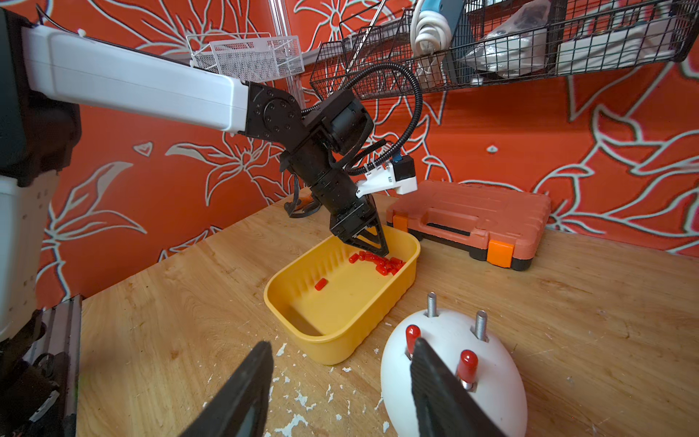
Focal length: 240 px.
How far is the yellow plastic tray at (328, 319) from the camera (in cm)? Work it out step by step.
Physical size ≈ 17.0 cm
Edges: (312, 248), (382, 318)
Apparent size = √((382 - 312)² + (318 - 248)²) = 99 px
Depth = focal length · physical size / apparent size = 240 · 17.0 / 99 = 41.2 cm
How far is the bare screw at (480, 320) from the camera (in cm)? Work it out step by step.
Physical size ≈ 2.5 cm
Edges: (479, 340), (481, 310)
Apparent size = √((481 - 479)² + (340 - 310)²) = 30 px
Depth = focal length · physical size / apparent size = 240 · 2.5 / 30 = 20.0 cm
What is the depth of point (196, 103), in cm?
28.6
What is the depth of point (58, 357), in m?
0.410
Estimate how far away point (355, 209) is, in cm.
36.6
